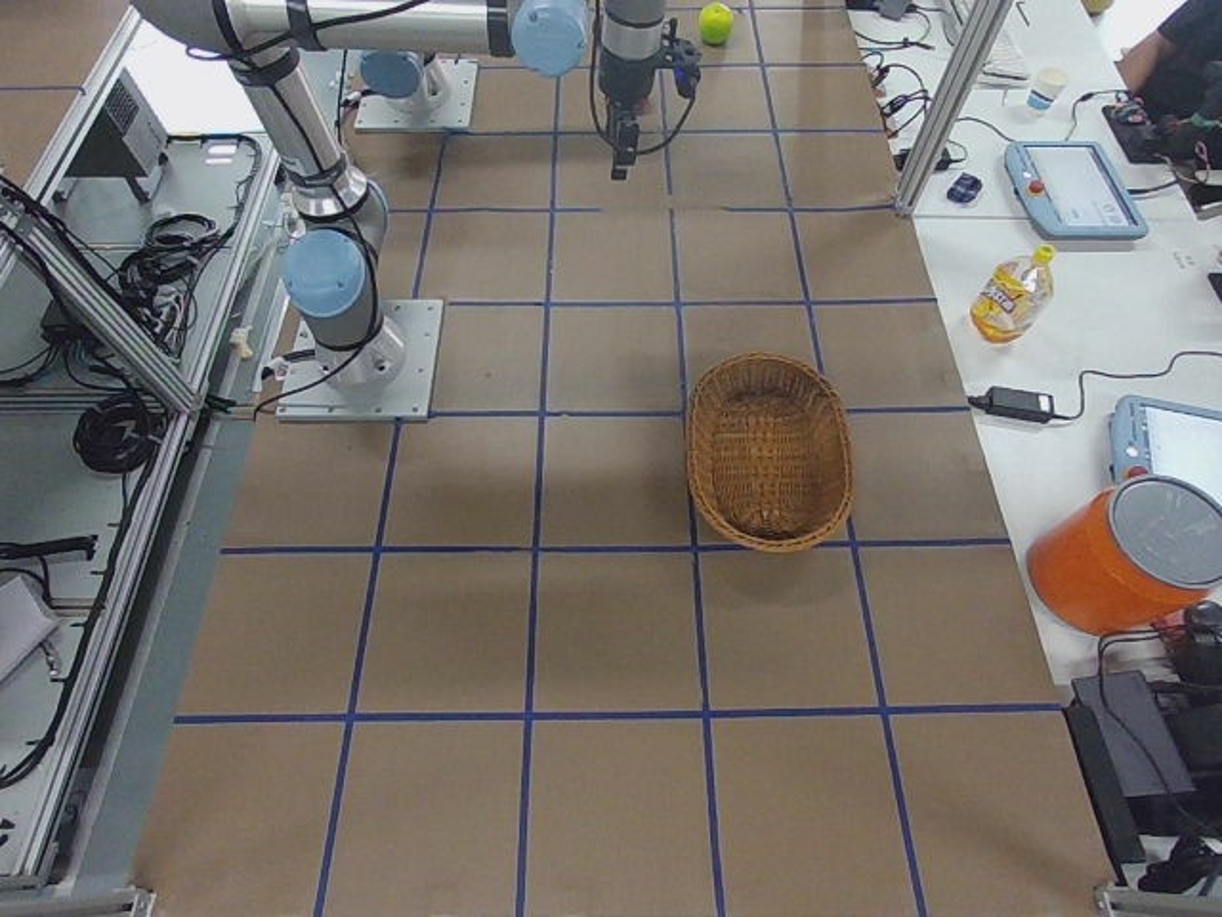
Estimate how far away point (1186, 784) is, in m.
0.88
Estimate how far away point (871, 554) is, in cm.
105.4
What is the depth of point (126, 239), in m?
2.29
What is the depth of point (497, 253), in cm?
136.3
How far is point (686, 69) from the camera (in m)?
0.90
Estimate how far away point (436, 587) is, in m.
1.03
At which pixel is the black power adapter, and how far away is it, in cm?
(1018, 404), 125.4 cm
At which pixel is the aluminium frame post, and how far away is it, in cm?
(978, 44), 110.7 cm
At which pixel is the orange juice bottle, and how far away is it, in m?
(1016, 295), 1.261 m
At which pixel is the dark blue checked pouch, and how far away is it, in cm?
(967, 186), 152.4 cm
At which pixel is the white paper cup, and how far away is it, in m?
(1053, 83), 1.639 m
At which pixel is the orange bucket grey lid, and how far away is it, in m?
(1137, 553), 0.917 m
